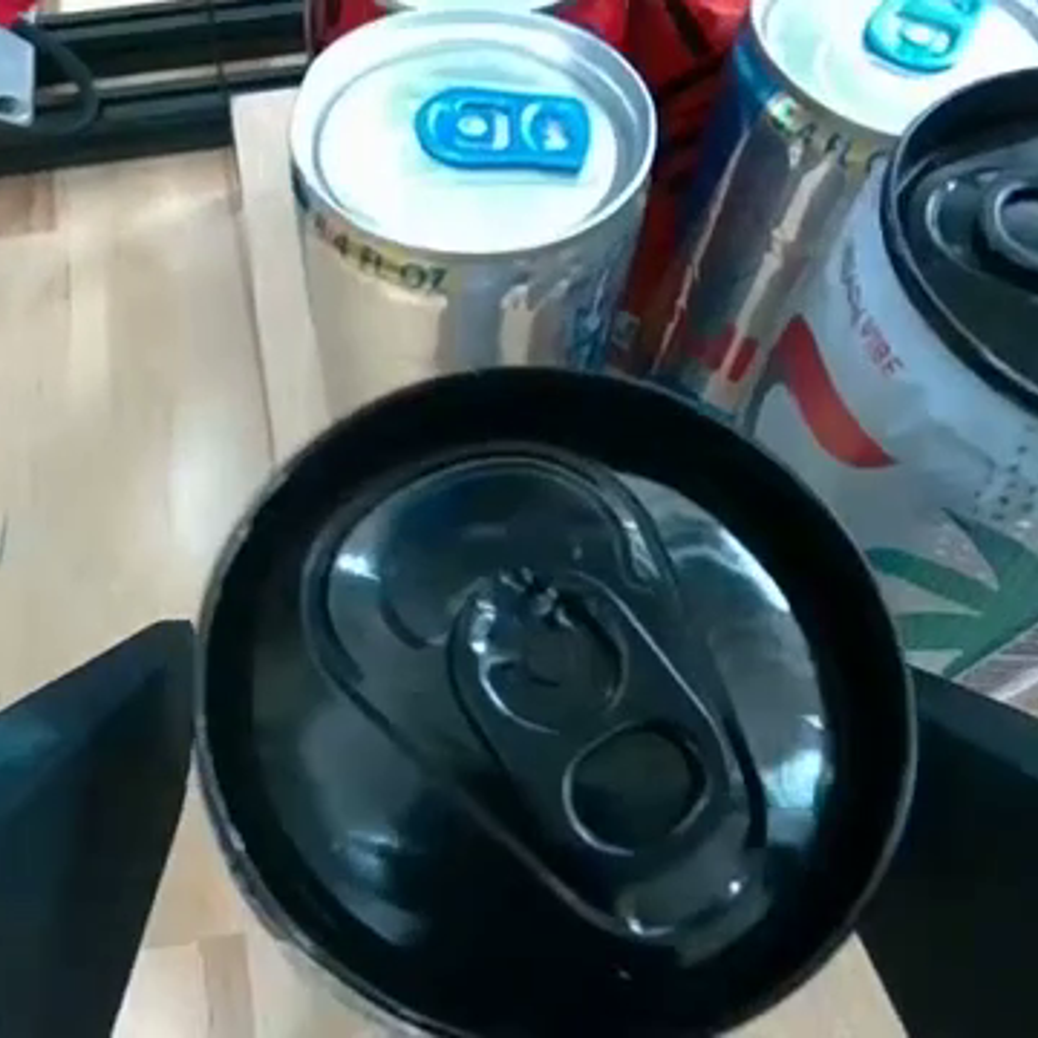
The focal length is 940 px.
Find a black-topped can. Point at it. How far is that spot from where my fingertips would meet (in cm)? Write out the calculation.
Where the fingertips would meet: pixel (506, 669), depth ≈ 10.9 cm
Black-topped can: pixel (557, 710), depth ≈ 8.0 cm
Ahead = object depth - fingertip depth = 8.0 - 10.9 = -2.9 cm
Right of the fingertips ≈ 0.2 cm
Down from the fingertips ≈ -0.1 cm
Straight-line distance = √(ahead² + right² + down²) = √((-2.9)² + 0.2² + (-0.1)²) = 2.9 cm
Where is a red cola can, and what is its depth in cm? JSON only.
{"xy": [687, 82], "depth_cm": 17.9}
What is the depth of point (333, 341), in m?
0.150
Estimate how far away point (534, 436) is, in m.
0.093
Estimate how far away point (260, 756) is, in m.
0.085
